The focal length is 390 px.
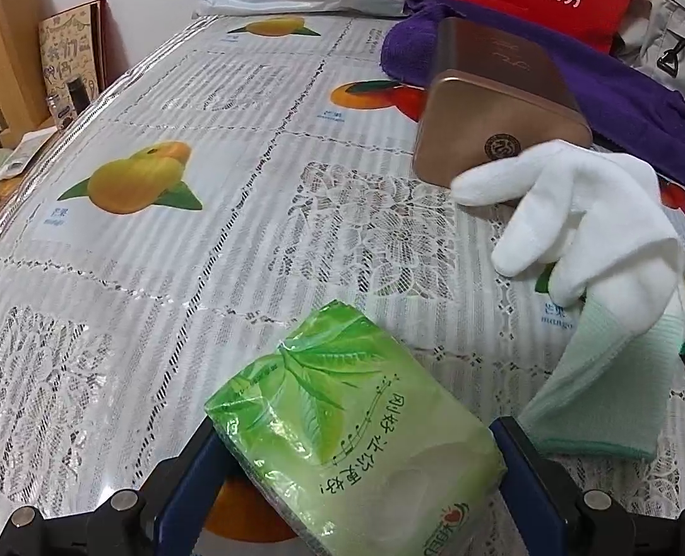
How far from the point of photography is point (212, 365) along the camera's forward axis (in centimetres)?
13.1

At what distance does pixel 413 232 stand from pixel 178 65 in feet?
0.844

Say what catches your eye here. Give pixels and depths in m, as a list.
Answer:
- pale green cuff [610,387]: 0.114 m
- copper-coloured rectangular metal tin [499,108]: 0.152 m
- green plastic-wrapped tissue pack [360,485]: 0.082 m
- bench [177,272]: 0.152 m

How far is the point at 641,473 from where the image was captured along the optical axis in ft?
0.365

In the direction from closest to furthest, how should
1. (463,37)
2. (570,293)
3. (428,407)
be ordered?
(428,407)
(570,293)
(463,37)

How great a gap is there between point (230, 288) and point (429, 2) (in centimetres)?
36.9

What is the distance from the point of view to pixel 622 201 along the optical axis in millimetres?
103

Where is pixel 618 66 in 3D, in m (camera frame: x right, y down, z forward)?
(0.336, -0.279, 0.342)

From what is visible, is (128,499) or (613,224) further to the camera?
(613,224)

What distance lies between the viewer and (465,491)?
81 millimetres

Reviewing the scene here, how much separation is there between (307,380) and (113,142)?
0.685ft

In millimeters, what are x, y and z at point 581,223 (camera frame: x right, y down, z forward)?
(86, -22, 122)

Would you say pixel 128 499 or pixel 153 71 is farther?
pixel 153 71

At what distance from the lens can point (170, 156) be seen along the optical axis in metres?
0.199

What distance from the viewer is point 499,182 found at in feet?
0.500

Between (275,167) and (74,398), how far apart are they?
0.472 ft

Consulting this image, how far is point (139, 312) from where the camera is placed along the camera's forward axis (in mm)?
140

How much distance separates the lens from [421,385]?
9.7 cm
